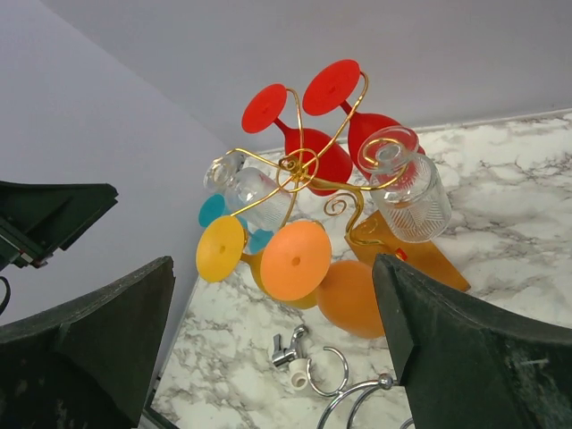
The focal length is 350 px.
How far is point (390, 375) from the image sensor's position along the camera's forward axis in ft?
1.01

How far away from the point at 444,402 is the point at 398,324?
0.04 metres

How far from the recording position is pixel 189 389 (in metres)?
0.79

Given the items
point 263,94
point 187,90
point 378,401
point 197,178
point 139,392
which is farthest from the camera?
point 197,178

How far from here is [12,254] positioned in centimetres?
29.1

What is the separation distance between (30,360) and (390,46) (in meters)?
0.64

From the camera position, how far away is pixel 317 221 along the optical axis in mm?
778

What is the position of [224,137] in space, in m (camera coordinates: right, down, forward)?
(-0.189, -0.235, 1.033)

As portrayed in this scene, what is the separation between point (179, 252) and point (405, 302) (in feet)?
2.97

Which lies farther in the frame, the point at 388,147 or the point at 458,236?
the point at 458,236

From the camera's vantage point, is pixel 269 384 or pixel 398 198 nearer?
pixel 398 198

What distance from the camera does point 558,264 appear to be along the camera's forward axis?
479 mm

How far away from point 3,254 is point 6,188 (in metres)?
0.06

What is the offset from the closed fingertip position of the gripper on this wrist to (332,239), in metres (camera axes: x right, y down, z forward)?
(0.097, 0.026, 0.580)

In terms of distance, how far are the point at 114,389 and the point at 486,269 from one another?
558 millimetres

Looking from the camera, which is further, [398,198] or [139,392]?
[398,198]

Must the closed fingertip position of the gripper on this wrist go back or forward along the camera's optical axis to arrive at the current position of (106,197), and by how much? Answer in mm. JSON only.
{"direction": "forward", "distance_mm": 171}

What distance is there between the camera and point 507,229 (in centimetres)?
53.8

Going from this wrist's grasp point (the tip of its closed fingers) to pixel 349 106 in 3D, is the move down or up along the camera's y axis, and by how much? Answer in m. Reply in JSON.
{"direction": "up", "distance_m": 0.146}

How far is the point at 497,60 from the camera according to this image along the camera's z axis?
541mm

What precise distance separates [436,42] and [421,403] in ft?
1.93

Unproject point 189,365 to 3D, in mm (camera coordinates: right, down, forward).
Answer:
(-232, 347, 817)

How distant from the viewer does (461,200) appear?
23.69 inches

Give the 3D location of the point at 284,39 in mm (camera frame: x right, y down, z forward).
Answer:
(-7, -323, 635)

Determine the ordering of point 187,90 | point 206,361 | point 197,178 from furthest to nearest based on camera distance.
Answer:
point 197,178 → point 187,90 → point 206,361

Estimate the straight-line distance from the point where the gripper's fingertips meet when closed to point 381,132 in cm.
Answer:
22.8

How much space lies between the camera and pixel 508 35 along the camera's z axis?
1.636 feet
